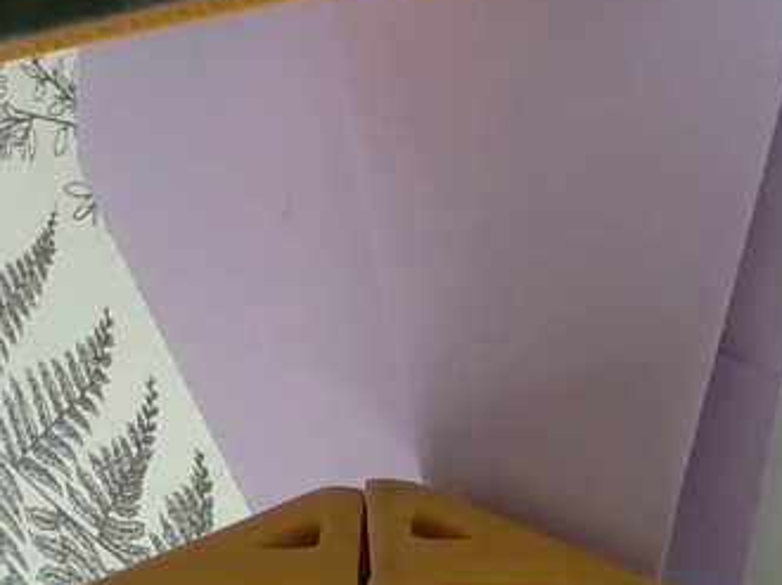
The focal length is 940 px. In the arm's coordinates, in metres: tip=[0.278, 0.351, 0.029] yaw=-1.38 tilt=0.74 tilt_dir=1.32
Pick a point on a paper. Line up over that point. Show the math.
Paper: pixel (548, 169)
Spot straight below the gripper: (444, 480)
Offset right in the image ≈ 0.012 m
Offset up in the image ≈ 0.036 m
Image right, in the arm's axes = (cos(yaw), sin(yaw)) = (cos(-1.38), sin(-1.38)) = (0.190, -0.982)
Image up, in the arm's axes = (-sin(yaw), cos(yaw)) = (0.982, 0.190)
Move = offset right × image right + offset up × image up = 0.012 × (0.190, -0.982) + 0.036 × (0.982, 0.190) = (0.038, -0.005) m
Goal = tip + move = (0.278, 0.351) + (0.038, -0.005) = (0.316, 0.346) m
Length of the move = √(0.038² + (-0.005)²) = 0.038 m
Lined up before moving (within 0.02 m)? 0.038 ≥ 0.02, so no
